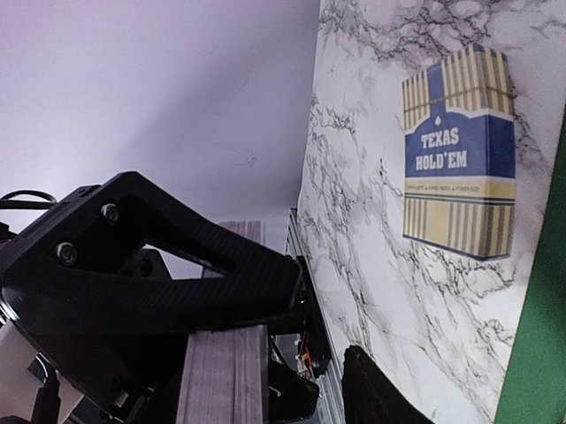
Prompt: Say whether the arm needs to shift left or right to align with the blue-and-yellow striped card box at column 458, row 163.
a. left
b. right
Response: b. right

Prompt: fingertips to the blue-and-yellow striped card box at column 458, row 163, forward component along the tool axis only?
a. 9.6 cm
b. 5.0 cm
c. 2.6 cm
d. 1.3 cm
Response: b. 5.0 cm

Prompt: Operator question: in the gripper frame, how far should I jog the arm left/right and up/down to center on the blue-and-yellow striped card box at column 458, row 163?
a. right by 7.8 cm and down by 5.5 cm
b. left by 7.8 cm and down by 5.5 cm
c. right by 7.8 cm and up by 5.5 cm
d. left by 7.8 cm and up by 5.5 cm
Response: c. right by 7.8 cm and up by 5.5 cm

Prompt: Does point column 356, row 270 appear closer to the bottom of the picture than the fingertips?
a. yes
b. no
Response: b. no

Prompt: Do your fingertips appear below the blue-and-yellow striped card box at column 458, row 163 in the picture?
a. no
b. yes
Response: b. yes

